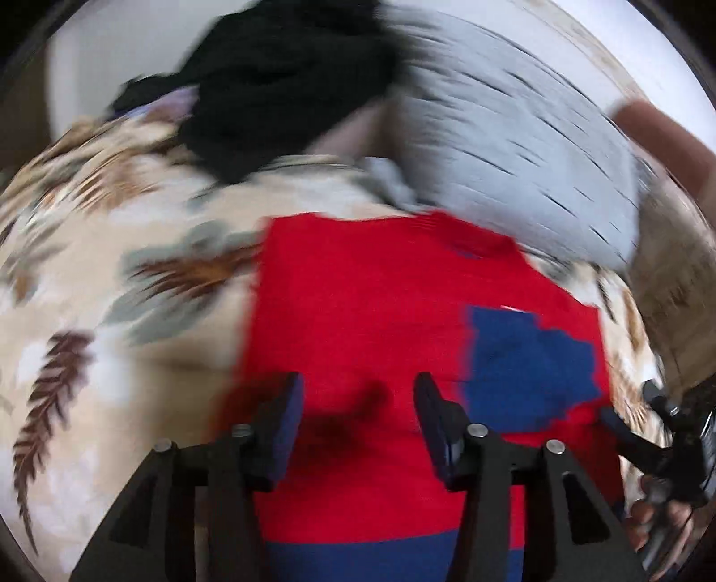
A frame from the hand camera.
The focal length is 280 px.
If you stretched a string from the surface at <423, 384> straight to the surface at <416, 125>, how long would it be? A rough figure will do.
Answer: It's about 28 centimetres.
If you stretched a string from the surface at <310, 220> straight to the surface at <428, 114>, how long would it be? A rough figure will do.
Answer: It's about 18 centimetres.
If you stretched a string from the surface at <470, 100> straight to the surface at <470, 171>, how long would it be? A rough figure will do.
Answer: It's about 10 centimetres.
